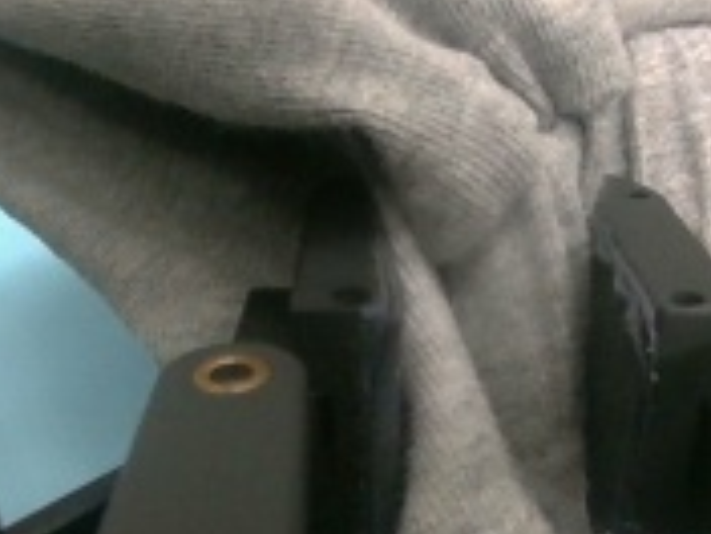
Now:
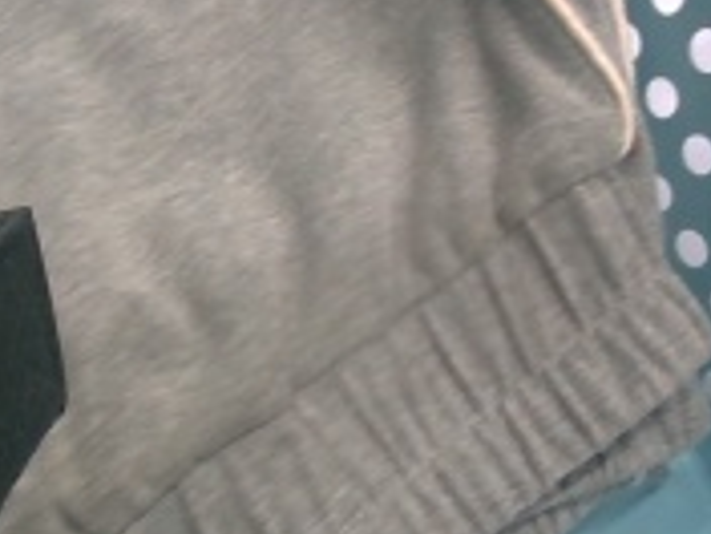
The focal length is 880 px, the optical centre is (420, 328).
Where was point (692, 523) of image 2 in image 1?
hidden
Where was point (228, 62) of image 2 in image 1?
hidden
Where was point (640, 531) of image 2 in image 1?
hidden
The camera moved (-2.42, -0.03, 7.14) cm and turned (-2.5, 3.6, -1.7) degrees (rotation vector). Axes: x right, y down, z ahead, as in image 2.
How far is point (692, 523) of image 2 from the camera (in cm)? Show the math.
Match in image 1: hidden, so can't triangulate
Depth by eye ≈ 21.0 cm
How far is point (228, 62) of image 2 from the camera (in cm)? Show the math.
Match in image 1: hidden, so can't triangulate
Depth by eye ≈ 18.7 cm
